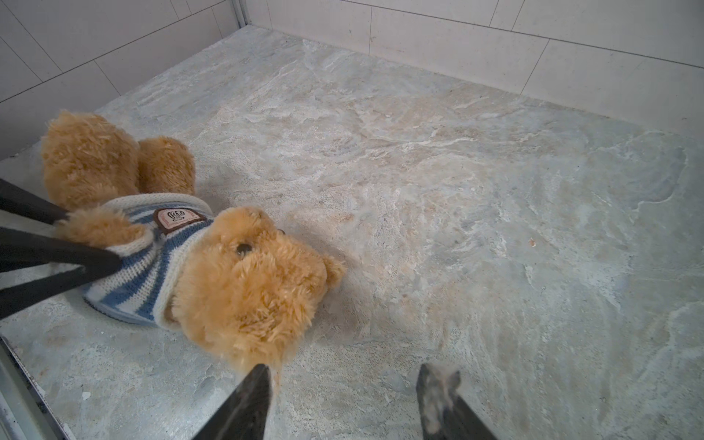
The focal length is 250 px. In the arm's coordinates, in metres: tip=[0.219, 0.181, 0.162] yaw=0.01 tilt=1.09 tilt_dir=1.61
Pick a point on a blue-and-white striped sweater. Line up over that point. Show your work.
Blue-and-white striped sweater: at (152, 281)
Spot straight below the gripper: (346, 405)
Gap right in the picture ~ -0.130 m
Gap up in the picture ~ 0.064 m
Picture right, in the arm's axes = (cos(yaw), sin(yaw)) = (cos(0.01), sin(0.01)) = (1.000, 0.010)
Picture up, in the arm's axes = (-sin(yaw), cos(yaw)) = (-0.010, 1.000)
Move = gap right * picture right + gap up * picture up = -0.130 * (1.000, 0.010) + 0.064 * (-0.010, 1.000) = (-0.131, 0.063) m
Target = tip + move = (0.219, 0.181) + (-0.131, 0.063) = (0.088, 0.244) m
Length of the move = sqrt((-0.131)**2 + 0.063**2) = 0.145 m
Lined up already (within 0.02 m)? 0.145 >= 0.02, so no
